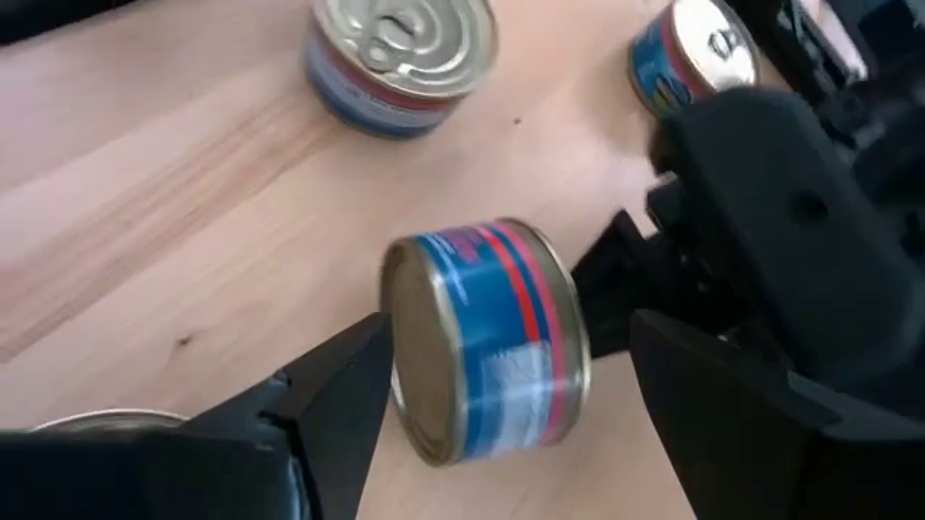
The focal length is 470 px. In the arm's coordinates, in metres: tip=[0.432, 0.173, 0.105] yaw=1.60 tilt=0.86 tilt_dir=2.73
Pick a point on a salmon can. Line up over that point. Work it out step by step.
Salmon can: at (695, 49)
Where the gripper would land: (452, 358)
Gap right in the picture ≈ 0.181 m
Gap up in the picture ≈ 0.217 m
Picture right, in the arm's axes = (cos(yaw), sin(yaw)) = (cos(1.60), sin(1.60)) = (-0.029, 1.000)
Picture up, in the arm's axes = (-sin(yaw), cos(yaw)) = (-1.000, -0.029)
Move = gap right × picture right + gap up × picture up = 0.181 × (-0.029, 1.000) + 0.217 × (-1.000, -0.029) = (-0.222, 0.175) m
Target = tip + move = (0.432, 0.173) + (-0.222, 0.175) = (0.210, 0.348) m
Distance to move = √((-0.222)² + 0.175²) = 0.283 m
Lined up before moving (within 0.02 m)? 0.283 ≥ 0.02, so no
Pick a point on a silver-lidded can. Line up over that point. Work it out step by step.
Silver-lidded can: at (123, 413)
Where the gripper would land: (452, 358)
Gap right in the picture ≈ -0.085 m
Gap up in the picture ≈ -0.014 m
Picture right, in the arm's axes = (cos(yaw), sin(yaw)) = (cos(1.60), sin(1.60)) = (-0.029, 1.000)
Picture up, in the arm's axes = (-sin(yaw), cos(yaw)) = (-1.000, -0.029)
Move = gap right × picture right + gap up × picture up = -0.085 × (-0.029, 1.000) + (-0.014) × (-1.000, -0.029) = (0.016, -0.085) m
Target = tip + move = (0.432, 0.173) + (0.016, -0.085) = (0.448, 0.088) m
Distance to move = √(0.016² + (-0.085)²) = 0.086 m
Lined up before moving (within 0.02 m)? 0.086 ≥ 0.02, so no
